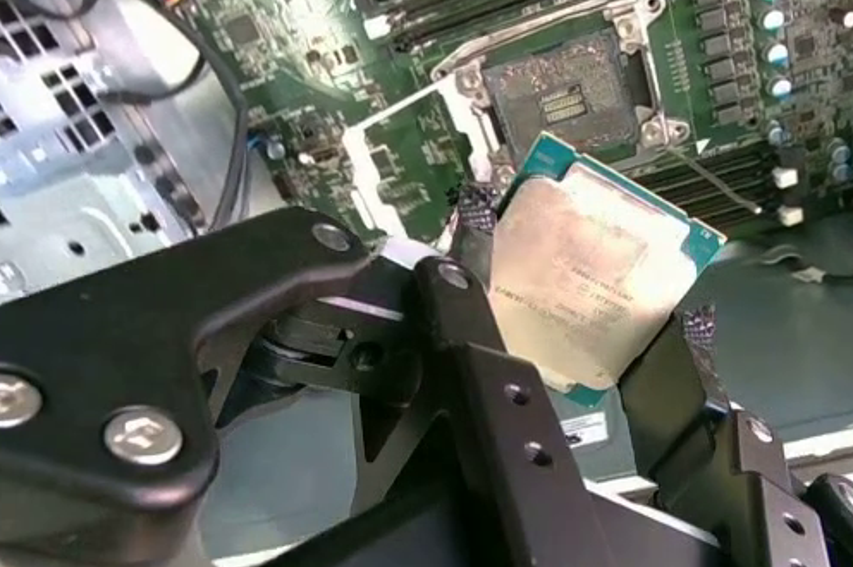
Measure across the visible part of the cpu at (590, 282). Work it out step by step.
Physical span ≈ 4.1 cm
Edges: (496, 227), (663, 325)
Apparent span = √((663 - 496)² + (325 - 227)²) = 194 px
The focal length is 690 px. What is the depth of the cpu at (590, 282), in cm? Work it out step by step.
Distance from the camera = focal length · physical span / apparent span = 690 · 4.1 / 194 = 14.6 cm
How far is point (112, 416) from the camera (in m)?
0.061
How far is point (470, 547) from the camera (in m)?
0.071
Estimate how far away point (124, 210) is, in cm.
25.0
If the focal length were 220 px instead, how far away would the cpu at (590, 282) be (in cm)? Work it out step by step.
Distance from the camera = focal length · physical span / apparent span = 220 · 4.1 / 194 = 4.6 cm
